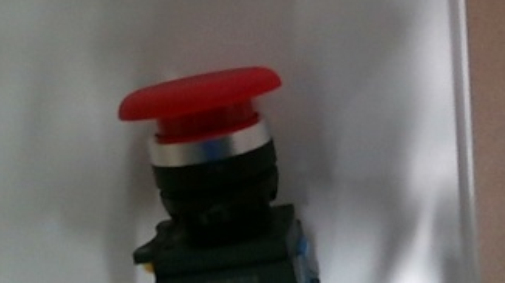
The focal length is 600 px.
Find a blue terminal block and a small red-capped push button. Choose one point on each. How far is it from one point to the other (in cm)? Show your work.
Blue terminal block: pixel (230, 260), depth ≈ 14.5 cm
Small red-capped push button: pixel (199, 109), depth ≈ 14.3 cm
Gap across the image ≈ 3.8 cm
Depth gap = 14.5 − 14.3 = 0.2 cm
Distance = √(gap across the image² + depth gap²) = √(3.8² + 0.2²) = 3.8 cm
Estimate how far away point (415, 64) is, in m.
0.173
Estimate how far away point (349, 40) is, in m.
0.173
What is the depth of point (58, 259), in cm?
17.9
